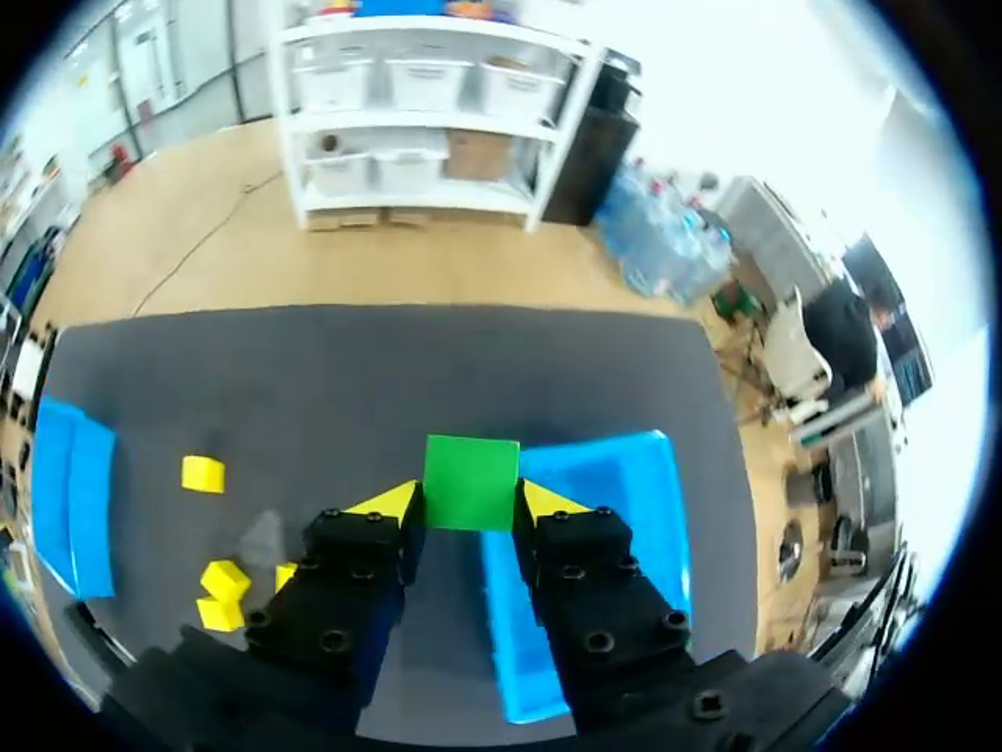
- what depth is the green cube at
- 12.0 centimetres
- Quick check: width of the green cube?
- 3.5 centimetres
